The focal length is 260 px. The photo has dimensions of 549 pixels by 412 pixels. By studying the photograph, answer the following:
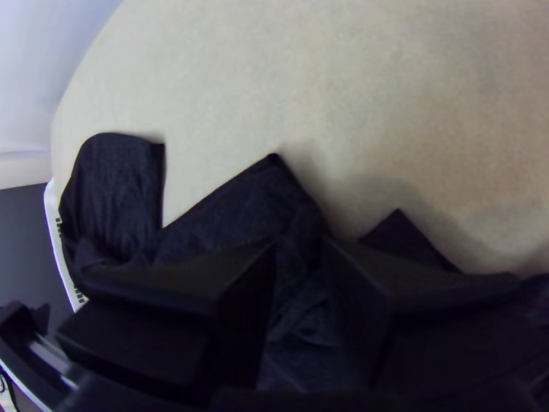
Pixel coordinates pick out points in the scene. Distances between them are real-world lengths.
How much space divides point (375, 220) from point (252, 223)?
0.06 metres

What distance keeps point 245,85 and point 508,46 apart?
0.469ft

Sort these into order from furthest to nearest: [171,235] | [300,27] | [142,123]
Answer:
[142,123] > [171,235] > [300,27]

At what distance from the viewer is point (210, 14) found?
145mm

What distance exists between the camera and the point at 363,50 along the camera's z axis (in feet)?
0.34

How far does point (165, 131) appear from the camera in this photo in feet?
0.61

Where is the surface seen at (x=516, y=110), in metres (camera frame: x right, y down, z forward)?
(0.104, -0.038, 0.071)

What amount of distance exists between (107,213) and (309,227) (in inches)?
9.56

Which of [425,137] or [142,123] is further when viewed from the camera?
[142,123]

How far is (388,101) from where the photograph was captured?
0.10 m

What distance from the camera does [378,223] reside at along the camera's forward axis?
113 mm

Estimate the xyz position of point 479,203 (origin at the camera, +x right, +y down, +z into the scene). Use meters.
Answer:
(0.090, 0.002, 0.090)

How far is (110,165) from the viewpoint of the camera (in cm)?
23.8

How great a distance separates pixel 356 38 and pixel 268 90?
0.181ft

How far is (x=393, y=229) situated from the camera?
0.356 feet

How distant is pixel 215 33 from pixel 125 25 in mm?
174

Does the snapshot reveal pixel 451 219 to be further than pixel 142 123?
No

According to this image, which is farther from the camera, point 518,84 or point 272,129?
point 272,129

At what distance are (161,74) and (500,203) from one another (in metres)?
0.24

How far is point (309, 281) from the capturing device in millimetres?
126

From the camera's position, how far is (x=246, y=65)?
0.14 meters

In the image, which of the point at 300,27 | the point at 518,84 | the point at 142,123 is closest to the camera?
the point at 518,84

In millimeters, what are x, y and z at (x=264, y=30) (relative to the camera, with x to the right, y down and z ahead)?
(-8, -100, 126)
